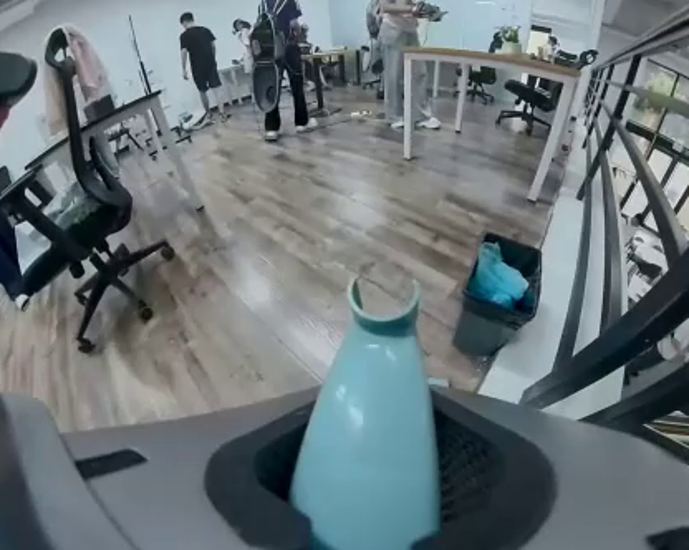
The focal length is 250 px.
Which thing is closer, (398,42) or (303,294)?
(303,294)

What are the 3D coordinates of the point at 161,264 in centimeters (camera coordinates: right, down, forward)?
(-101.0, -4.9, 126.3)

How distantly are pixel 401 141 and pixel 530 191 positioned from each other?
1.181m

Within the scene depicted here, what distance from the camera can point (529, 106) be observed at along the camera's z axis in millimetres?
1967

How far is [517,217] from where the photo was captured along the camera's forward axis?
3.656 ft

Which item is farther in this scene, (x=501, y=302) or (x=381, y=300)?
(x=381, y=300)

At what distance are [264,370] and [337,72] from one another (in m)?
6.140

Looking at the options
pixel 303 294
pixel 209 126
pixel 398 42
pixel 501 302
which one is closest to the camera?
pixel 501 302

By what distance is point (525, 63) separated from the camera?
74.7 cm

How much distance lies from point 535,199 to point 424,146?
40.04 inches

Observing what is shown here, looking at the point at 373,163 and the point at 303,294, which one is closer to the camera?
the point at 303,294

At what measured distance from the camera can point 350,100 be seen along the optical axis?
130.63 inches

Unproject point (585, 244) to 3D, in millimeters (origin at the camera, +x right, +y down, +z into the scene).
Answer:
(842, -101, 634)

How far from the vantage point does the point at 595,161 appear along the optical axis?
2.745 feet

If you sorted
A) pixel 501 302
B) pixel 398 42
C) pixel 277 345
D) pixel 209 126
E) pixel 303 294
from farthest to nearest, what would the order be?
pixel 209 126
pixel 398 42
pixel 303 294
pixel 277 345
pixel 501 302

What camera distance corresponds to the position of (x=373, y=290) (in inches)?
37.65

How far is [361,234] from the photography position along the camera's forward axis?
117.8 centimetres

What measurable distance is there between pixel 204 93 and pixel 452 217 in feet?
15.486

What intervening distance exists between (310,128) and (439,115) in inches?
58.85

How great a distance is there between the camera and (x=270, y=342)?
2.893 ft

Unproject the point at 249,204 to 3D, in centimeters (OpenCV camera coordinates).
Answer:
(-60.0, -42.9, 151.2)

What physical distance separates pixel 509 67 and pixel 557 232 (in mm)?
857

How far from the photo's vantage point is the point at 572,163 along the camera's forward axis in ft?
4.400
